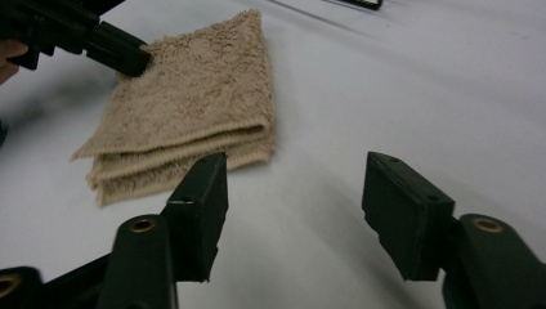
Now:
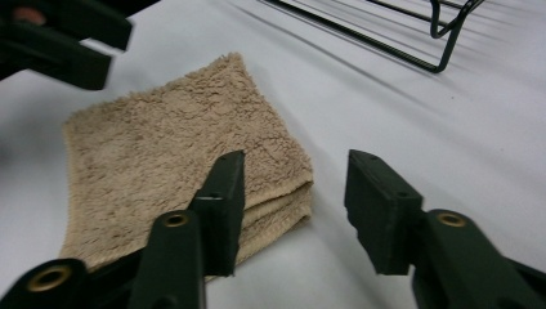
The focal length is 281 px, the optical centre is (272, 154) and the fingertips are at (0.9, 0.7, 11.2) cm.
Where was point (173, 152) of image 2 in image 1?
[179, 88]
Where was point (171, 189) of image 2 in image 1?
[168, 116]
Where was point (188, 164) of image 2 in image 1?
[186, 99]
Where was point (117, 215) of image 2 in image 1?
[128, 127]
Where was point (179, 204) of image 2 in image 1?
[170, 127]
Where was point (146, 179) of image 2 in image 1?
[154, 105]
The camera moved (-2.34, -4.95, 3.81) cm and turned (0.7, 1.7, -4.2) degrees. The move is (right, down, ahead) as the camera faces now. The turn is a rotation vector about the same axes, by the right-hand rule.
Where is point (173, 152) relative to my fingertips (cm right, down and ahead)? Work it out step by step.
Match in image 1: (179, 88)
Lens distortion: small
With the camera's turn undone = (179, 88) rotated by (-0.7, -1.7, 4.2) degrees = (175, 84)
Disparity in y = 84 - 152 = -68 px
Pixels from centre = 84 - 154 = -70 px
Depth = (focal length * move down - pixels from centre * move ahead) / disparity = (281 * (-4.95) - (-70) * 3.81) / (-68) = (-1390.95 - (-266.7)) / (-68) = -1124.25 / (-68) = 16.5 cm
Right of the camera = (x - centre x) * depth / focal length = (173 - 272) * 16.5 / 281 = -5.8 cm
Down from the camera = (y - centre y) * depth / focal length = (152 - 154) * 16.5 / 281 = -0.1 cm
From the fingertips = (right, down, depth) - fingertips = (-5.8, -0.1, 16.5) - (0.9, 0.7, 11.2) = (-6.7, -0.8, 5.3) cm
Would closing now pinch that exact spot? no
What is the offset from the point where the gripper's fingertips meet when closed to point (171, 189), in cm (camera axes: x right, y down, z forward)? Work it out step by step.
Match in image 1: (168, 116)
Lens distortion: small
With the camera's turn undone = (168, 116) rotated by (-0.7, -1.7, 4.2) degrees = (162, 111)
Disparity in y = 111 - 189 = -78 px
Pixels from centre = 111 - 154 = -43 px
Depth = (focal length * move down - pixels from centre * move ahead) / disparity = (281 * (-4.95) - (-43) * 3.81) / (-78) = (-1390.95 - (-163.83)) / (-78) = -1227.12 / (-78) = 15.7 cm
Right of the camera = (x - centre x) * depth / focal length = (171 - 272) * 15.7 / 281 = -5.6 cm
Down from the camera = (y - centre y) * depth / focal length = (189 - 154) * 15.7 / 281 = 2.0 cm
From the fingertips = (right, down, depth) - fingertips = (-5.6, 2.0, 15.7) - (0.9, 0.7, 11.2) = (-6.5, 1.3, 4.5) cm
Would closing now pinch that exact spot? no
